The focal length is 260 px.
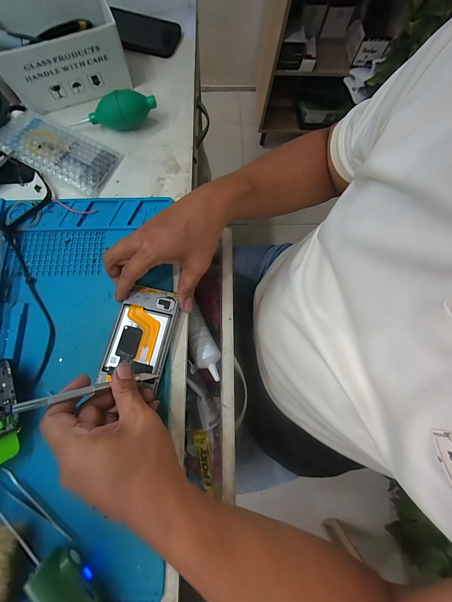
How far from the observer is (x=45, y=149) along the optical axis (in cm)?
35.5

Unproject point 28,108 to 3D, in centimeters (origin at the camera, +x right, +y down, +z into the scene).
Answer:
(-33.0, -32.1, 38.4)

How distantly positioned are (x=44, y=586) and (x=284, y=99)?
1440mm

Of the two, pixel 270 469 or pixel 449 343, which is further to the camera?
pixel 270 469

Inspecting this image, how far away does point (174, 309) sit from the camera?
32.6 cm

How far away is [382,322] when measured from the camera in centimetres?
22.4

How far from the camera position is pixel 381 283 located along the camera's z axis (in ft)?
0.716

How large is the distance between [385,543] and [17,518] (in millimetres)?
1199

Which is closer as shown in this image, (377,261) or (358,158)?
(377,261)

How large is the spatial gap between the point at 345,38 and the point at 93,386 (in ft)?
4.600

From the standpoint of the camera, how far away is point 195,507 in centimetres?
22.2

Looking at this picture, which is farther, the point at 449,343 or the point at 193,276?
the point at 193,276

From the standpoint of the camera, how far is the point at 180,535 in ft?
0.698

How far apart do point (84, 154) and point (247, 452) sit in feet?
1.937

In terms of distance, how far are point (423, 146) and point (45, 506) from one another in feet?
1.554

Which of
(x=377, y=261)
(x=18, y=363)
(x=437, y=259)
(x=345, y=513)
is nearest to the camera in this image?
(x=437, y=259)

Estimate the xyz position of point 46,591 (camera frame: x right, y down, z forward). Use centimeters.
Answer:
(-16.0, 25.3, 24.3)

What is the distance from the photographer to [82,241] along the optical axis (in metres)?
0.347

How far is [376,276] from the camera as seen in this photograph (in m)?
0.221

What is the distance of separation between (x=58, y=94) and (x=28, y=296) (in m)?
0.334

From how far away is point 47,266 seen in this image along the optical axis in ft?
1.106

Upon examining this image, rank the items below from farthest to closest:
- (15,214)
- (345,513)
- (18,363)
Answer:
(345,513)
(15,214)
(18,363)

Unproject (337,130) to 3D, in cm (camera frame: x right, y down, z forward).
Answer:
(14.1, -21.9, 31.6)
